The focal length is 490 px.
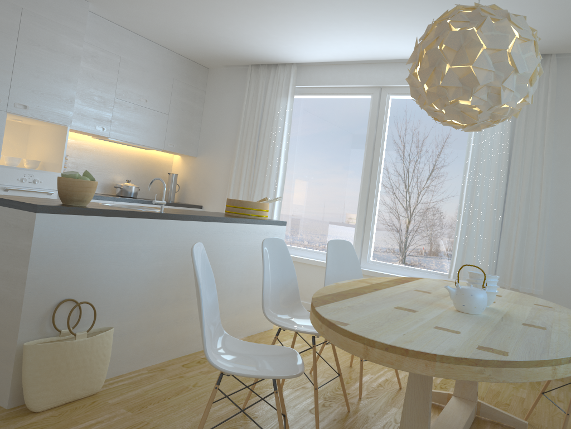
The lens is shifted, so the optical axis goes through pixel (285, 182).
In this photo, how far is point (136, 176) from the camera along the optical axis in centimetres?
598

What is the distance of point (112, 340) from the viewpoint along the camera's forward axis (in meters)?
2.64

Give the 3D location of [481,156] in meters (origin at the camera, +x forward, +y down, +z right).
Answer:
(4.53, -0.25, 1.80)

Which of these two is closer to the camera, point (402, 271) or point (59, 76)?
point (59, 76)

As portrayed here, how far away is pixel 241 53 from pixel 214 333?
4014 millimetres

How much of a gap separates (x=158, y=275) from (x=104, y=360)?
61 centimetres

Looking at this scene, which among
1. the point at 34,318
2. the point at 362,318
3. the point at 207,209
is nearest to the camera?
the point at 362,318

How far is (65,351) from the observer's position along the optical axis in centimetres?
235

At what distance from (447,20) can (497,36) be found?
0.25 m

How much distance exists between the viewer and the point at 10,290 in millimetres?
2351

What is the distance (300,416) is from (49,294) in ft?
4.67

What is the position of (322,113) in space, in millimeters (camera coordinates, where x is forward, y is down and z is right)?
(5585, -787, 420)

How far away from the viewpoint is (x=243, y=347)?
2.14 m

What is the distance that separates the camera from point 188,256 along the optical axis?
10.8 ft

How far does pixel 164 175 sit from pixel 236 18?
2621 mm

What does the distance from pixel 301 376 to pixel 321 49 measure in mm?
3184

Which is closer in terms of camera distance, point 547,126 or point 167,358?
point 167,358

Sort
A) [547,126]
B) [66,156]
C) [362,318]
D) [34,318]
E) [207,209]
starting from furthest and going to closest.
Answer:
[207,209] > [66,156] > [547,126] > [34,318] > [362,318]

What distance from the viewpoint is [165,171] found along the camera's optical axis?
252 inches

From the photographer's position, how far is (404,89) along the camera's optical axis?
16.8ft

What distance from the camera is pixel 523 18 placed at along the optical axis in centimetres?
233

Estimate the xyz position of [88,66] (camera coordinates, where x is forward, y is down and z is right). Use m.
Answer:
(4.81, -1.14, -1.91)

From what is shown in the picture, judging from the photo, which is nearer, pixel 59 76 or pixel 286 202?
pixel 59 76
